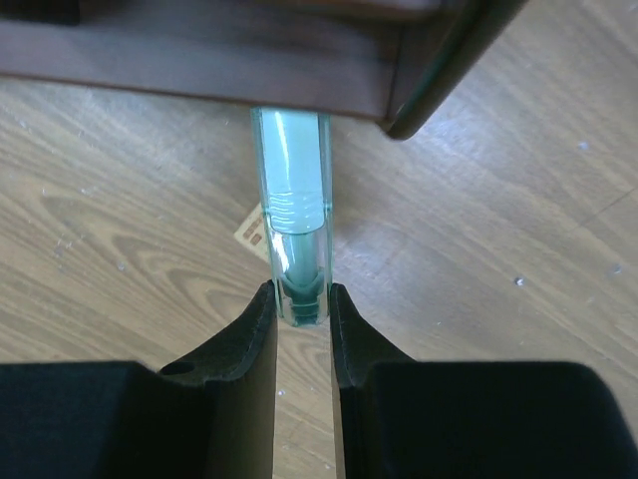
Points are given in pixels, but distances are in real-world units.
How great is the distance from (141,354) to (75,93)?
0.133 metres

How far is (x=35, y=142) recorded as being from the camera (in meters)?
0.168

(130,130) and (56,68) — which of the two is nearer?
(56,68)

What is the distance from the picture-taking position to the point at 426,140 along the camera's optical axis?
0.553ft

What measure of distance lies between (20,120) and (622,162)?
0.263m

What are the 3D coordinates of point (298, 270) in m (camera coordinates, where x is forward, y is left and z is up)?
(0.137, 0.008, -0.010)

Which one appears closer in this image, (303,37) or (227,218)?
(303,37)

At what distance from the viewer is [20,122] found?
16.5 centimetres

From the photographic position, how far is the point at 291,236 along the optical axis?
132 mm

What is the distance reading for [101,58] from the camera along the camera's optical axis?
0.117 m

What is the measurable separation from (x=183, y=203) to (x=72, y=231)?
5.7 centimetres

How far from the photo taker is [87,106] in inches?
6.42

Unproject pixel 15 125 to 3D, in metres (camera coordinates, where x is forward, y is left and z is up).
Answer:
(0.166, 0.131, 0.050)

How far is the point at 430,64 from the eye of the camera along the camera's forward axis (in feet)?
0.290

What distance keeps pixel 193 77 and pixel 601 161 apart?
172 millimetres

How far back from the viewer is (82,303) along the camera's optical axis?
0.199 m

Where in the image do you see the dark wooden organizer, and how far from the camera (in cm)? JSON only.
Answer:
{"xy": [199, 60], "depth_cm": 11.7}

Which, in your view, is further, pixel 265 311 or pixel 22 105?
pixel 22 105
